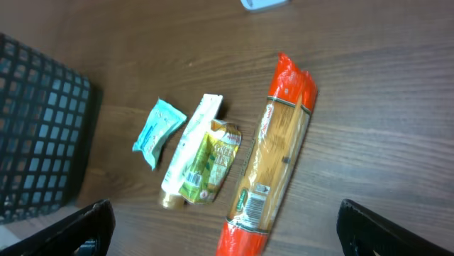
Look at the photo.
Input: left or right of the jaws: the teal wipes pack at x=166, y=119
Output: left
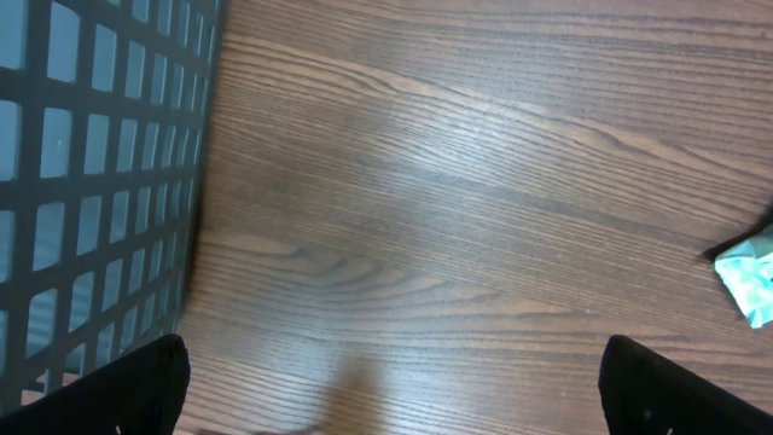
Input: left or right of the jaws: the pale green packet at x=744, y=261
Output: right
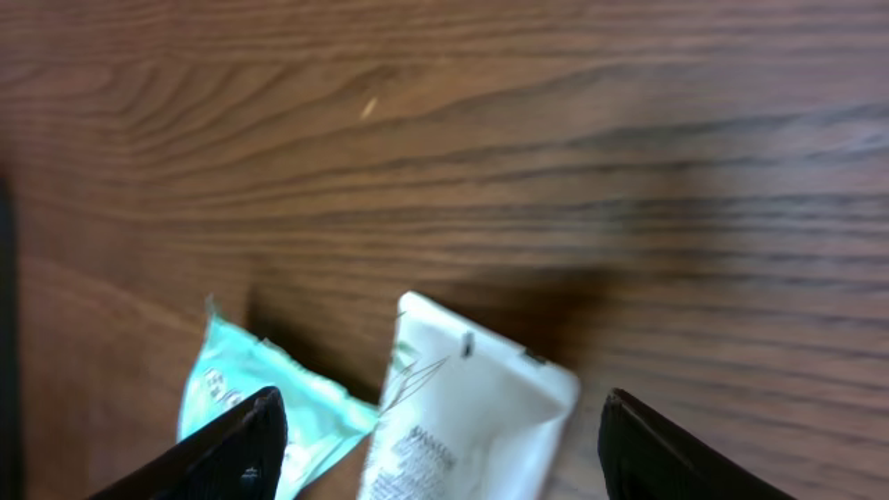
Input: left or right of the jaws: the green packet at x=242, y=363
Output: left
